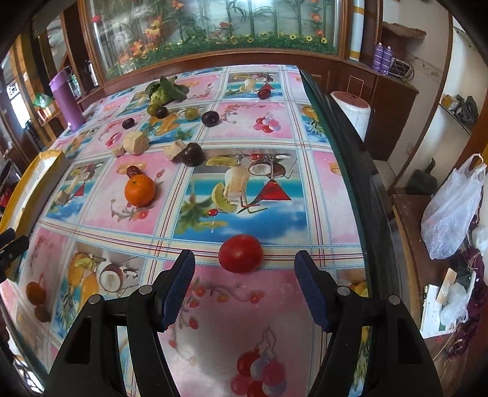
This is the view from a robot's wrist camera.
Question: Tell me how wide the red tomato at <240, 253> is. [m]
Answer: ~0.033 metres

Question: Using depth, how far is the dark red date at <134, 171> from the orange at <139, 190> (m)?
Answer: ~0.050 metres

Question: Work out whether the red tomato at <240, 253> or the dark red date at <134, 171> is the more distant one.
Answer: The dark red date

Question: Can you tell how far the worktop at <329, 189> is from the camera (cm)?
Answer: ~18.5 centimetres

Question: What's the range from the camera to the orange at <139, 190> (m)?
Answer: ~0.171 metres

